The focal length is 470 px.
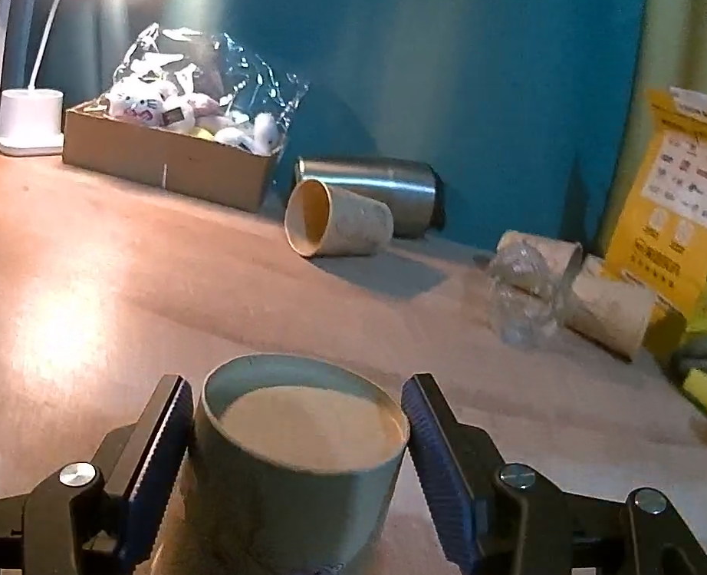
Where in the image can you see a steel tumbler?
(380, 188)

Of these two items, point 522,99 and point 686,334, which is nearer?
point 686,334

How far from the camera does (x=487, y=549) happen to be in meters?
0.068

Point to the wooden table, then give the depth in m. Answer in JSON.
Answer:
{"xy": [35, 311], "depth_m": 0.233}

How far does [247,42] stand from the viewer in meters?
0.515

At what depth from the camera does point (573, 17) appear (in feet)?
1.554

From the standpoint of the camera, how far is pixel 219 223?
1.424ft

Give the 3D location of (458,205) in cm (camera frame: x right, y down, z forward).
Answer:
(13.5, -10.2, 58.3)

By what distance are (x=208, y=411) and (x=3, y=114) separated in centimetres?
59.6

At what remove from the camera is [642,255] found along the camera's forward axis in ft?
1.422

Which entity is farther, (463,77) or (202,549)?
(463,77)

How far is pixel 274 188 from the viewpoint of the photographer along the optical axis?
22.01 inches

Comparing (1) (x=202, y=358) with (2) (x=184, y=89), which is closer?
(1) (x=202, y=358)

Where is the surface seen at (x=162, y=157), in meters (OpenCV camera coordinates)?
(-0.202, -0.138, 0.462)

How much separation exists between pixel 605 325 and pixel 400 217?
0.241 m

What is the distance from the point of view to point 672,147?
0.411 metres

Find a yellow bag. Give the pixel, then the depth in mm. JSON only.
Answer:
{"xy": [687, 203], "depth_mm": 384}

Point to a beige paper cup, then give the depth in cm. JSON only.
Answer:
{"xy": [281, 526], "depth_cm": 9.0}

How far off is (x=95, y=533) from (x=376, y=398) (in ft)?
0.251

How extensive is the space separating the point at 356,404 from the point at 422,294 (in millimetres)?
300

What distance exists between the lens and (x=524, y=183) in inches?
22.21
